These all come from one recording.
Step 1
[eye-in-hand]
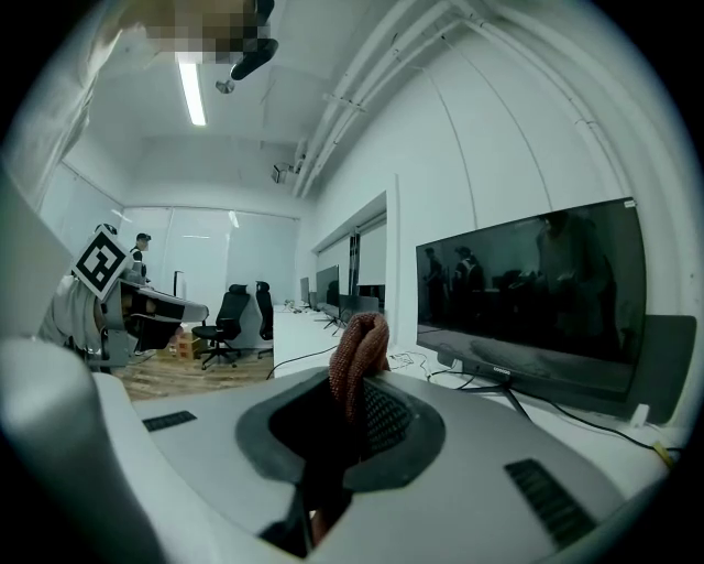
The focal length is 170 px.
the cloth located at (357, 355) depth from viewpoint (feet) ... 0.3
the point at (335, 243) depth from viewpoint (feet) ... 7.6
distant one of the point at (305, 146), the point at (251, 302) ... point at (251, 302)
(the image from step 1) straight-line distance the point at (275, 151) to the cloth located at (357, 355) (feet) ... 12.5
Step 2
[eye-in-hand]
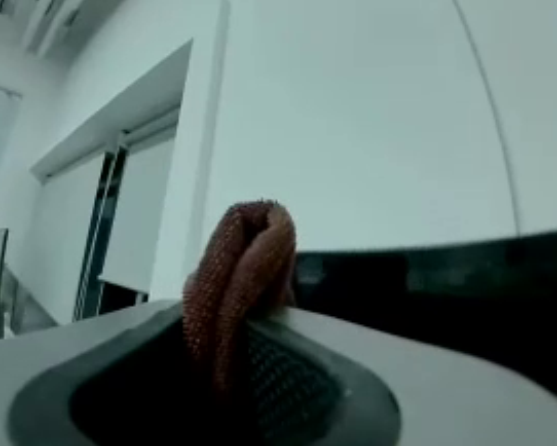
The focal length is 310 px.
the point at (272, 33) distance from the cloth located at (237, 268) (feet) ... 1.9
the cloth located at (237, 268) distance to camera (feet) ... 0.3
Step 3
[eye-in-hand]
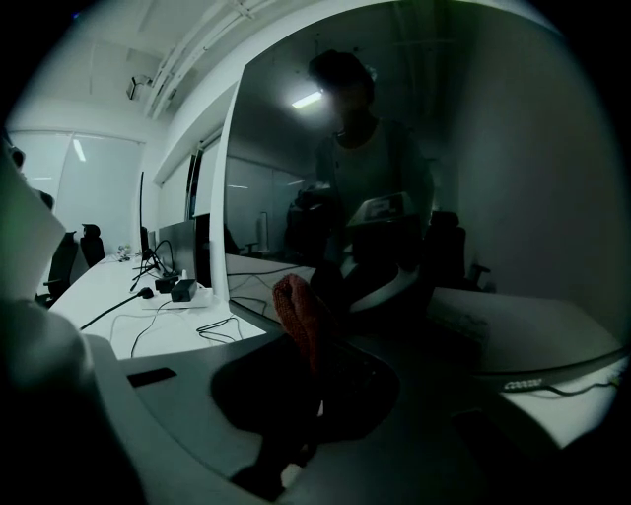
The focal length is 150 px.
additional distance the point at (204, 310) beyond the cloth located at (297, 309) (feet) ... 0.8
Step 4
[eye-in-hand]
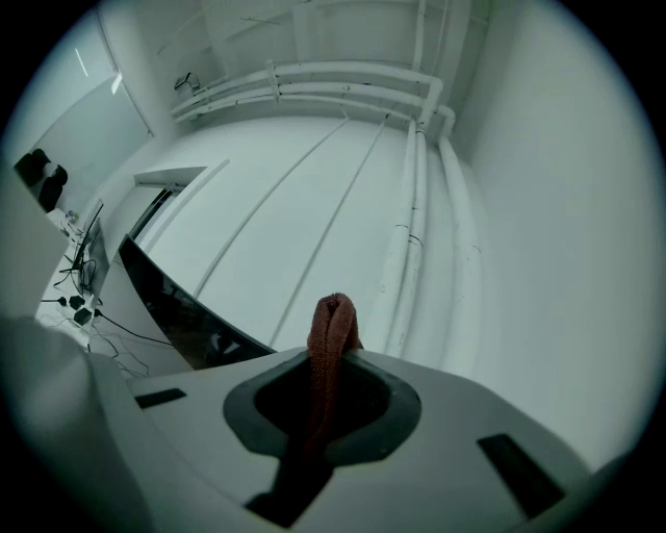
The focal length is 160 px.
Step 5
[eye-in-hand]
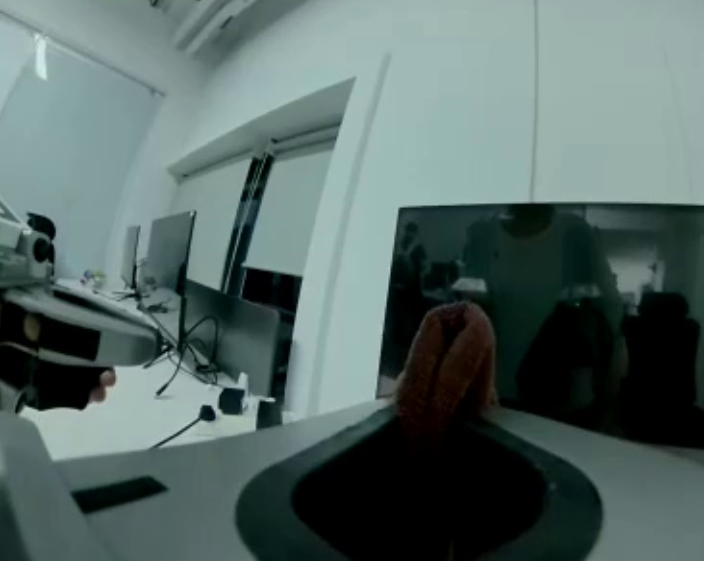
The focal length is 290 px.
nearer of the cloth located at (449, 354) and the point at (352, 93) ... cloth located at (449, 354)
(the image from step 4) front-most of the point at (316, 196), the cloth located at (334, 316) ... cloth located at (334, 316)
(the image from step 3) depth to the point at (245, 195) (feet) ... 0.4
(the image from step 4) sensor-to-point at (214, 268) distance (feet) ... 1.5
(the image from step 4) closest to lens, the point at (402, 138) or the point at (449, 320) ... point at (449, 320)
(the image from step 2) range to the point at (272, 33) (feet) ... 1.8
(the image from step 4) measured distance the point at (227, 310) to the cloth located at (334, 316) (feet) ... 1.4
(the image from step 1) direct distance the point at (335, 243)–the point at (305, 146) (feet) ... 5.0
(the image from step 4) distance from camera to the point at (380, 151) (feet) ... 2.4
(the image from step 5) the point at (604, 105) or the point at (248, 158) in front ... point at (604, 105)
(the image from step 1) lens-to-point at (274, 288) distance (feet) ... 8.9
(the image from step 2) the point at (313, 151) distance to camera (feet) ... 1.4
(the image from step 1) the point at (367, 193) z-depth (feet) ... 4.3
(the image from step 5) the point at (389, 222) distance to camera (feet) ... 2.2
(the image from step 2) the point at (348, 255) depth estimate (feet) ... 0.4
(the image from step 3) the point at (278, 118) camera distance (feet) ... 0.3
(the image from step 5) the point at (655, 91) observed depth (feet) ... 1.0
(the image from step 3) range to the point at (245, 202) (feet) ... 0.4
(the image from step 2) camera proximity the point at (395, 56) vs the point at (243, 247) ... point at (243, 247)
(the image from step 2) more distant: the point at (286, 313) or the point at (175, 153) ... point at (175, 153)
